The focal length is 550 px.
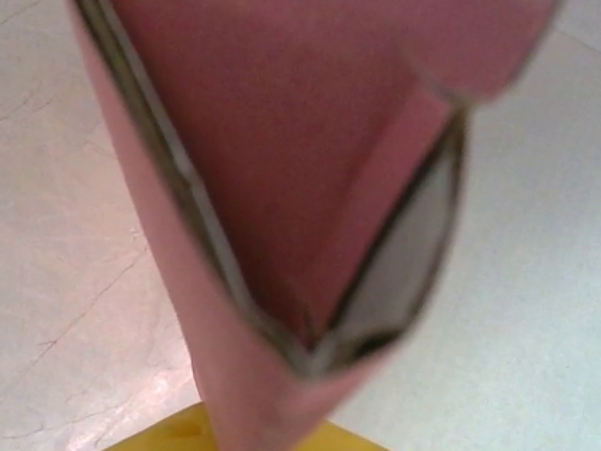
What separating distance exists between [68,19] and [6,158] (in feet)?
0.224

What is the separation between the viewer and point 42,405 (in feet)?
0.778

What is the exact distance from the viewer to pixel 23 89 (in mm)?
224

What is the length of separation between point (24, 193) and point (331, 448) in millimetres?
201

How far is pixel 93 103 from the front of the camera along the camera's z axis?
24.5 cm

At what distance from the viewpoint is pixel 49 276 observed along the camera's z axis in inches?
9.28

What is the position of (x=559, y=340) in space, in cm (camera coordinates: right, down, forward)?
(8.7, 3.9, 19.8)

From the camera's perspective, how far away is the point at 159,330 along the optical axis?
0.894ft

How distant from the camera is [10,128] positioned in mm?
222

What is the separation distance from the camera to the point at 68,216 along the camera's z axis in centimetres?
24.0

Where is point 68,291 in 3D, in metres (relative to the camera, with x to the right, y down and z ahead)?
(-0.106, 0.030, 0.241)

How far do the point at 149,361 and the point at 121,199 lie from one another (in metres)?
0.082

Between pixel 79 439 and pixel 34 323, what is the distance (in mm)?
61

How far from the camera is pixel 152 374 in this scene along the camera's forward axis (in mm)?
271

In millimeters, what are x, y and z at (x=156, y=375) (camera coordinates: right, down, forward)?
(-72, 76, 273)

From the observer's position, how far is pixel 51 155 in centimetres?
23.3
